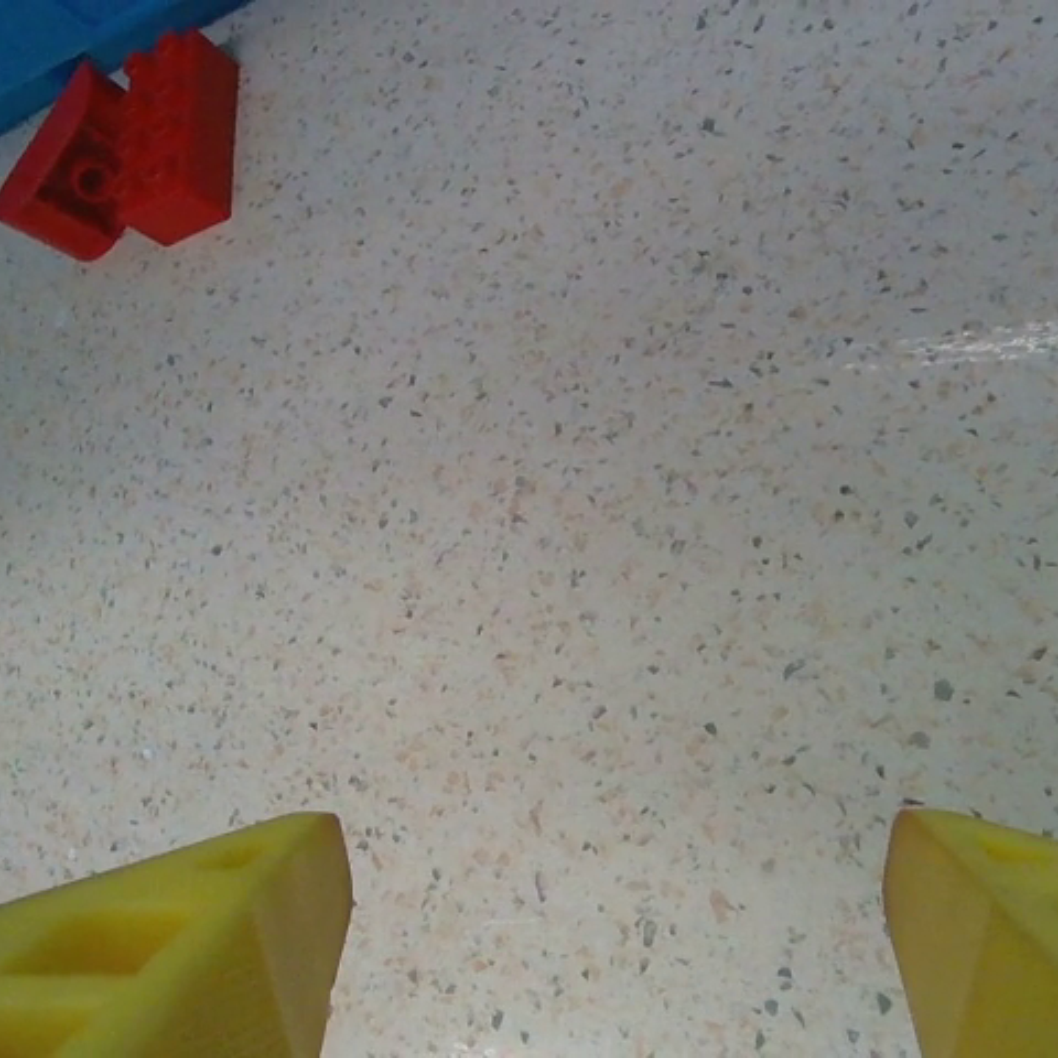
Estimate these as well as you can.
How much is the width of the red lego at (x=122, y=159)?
0.071 meters

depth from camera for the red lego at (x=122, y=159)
0.299 meters

